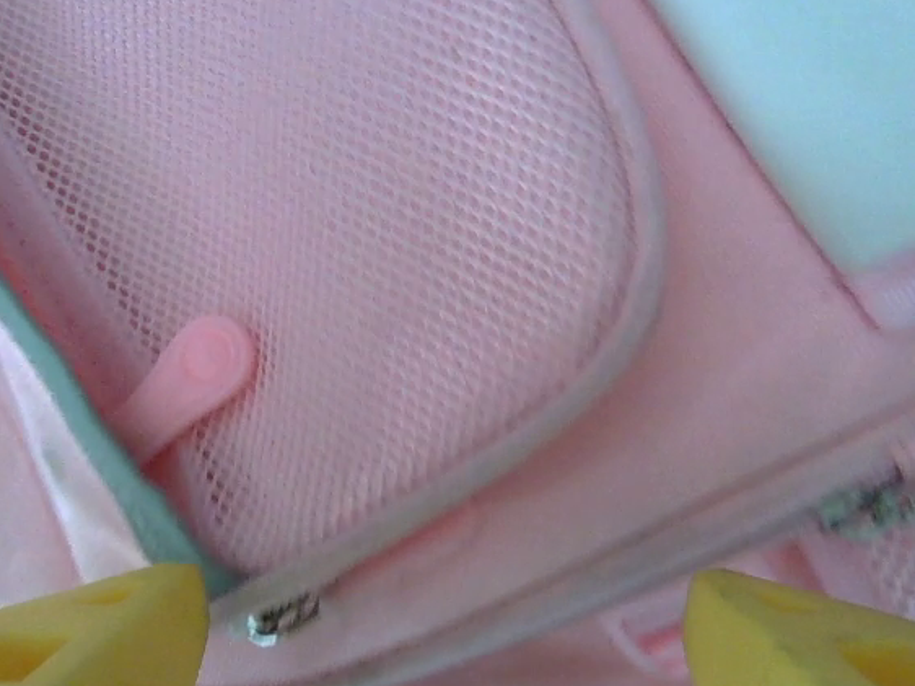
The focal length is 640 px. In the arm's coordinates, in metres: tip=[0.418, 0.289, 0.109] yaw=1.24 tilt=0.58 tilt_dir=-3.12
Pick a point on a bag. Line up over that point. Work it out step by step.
Bag: at (398, 303)
Where the gripper would land: (459, 579)
Error right in the image ≈ -0.008 m
Error up in the image ≈ 0.044 m
Image right, in the arm's axes = (cos(yaw), sin(yaw)) = (cos(1.24), sin(1.24)) = (0.325, 0.946)
Image up, in the arm's axes = (-sin(yaw), cos(yaw)) = (-0.946, 0.325)
Move = error right · image right + error up · image up = -0.008 · (0.325, 0.946) + 0.044 · (-0.946, 0.325) = (-0.044, 0.007) m
Target = tip + move = (0.418, 0.289) + (-0.044, 0.007) = (0.374, 0.296) m
Distance to move = √((-0.044)² + 0.007²) = 0.045 m
Already lined up (within 0.02 m)? 0.045 ≥ 0.02, so no
